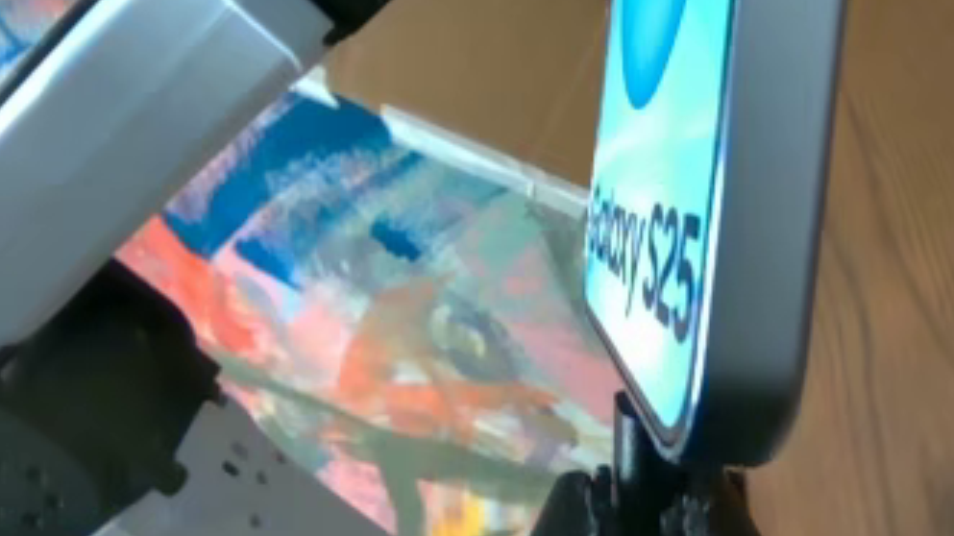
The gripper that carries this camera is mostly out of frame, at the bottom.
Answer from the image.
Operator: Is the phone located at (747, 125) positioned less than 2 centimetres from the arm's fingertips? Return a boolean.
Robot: false
